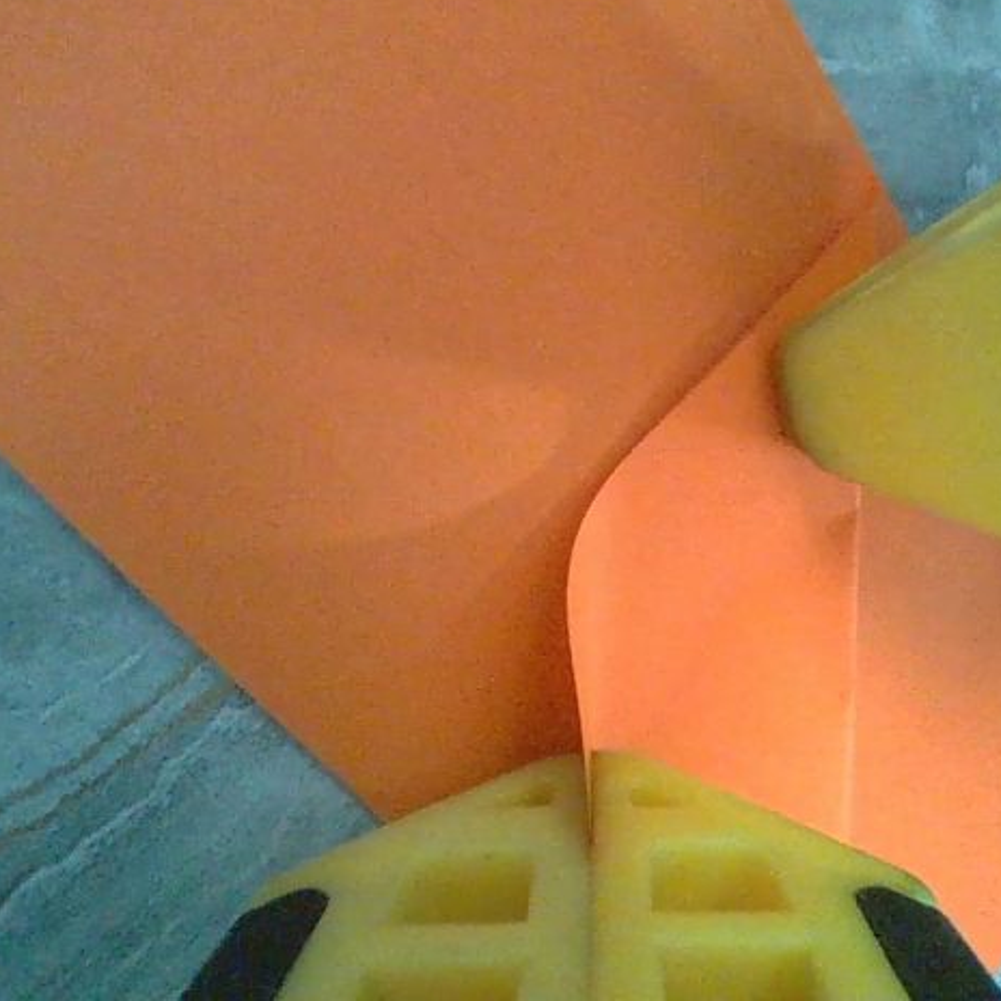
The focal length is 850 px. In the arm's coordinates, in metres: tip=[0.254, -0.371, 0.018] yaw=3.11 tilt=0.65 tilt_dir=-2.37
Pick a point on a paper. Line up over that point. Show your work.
Paper: at (348, 290)
Going straight down, the gripper lands at: (576, 796)
Error right in the picture: about -0.026 m
Error up in the picture: about 0.054 m
Picture right, in the arm's axes = (cos(yaw), sin(yaw)) = (cos(3.11), sin(3.11)) = (-1.000, 0.032)
Picture up, in the arm's axes = (-sin(yaw), cos(yaw)) = (-0.032, -1.000)
Move = error right * picture right + error up * picture up = -0.026 * (-1.000, 0.032) + 0.054 * (-0.032, -1.000) = (0.024, -0.055) m
New position = tip + move = (0.254, -0.371) + (0.024, -0.055) = (0.278, -0.426) m
Distance to move = sqrt(0.024^2 + (-0.055)^2) = 0.060 m
Already lined up (within 0.02 m)? 0.060 >= 0.02, so no
